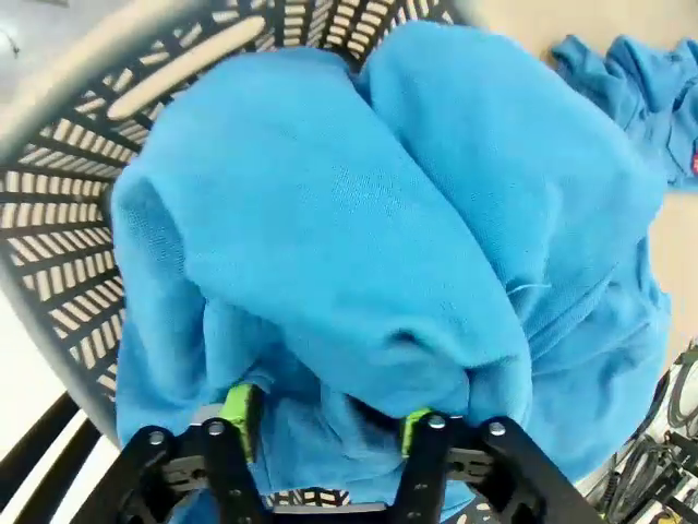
From this vantage point, how far off is the spot at pixel [190, 468]?
Roughly 9.2 cm from the viewpoint.
depth of the spot at pixel [446, 137]
Around 12.6 cm.
Please give distance of the spot at pixel [190, 468] from the spot at pixel [64, 461].
They're about 29.1 cm apart.
For this image, is the spot at pixel [364, 233] less than 22 cm away from the camera?
Yes.
Estimate how far from the lens the spot at pixel [554, 277] is.
Roughly 12.7 cm.
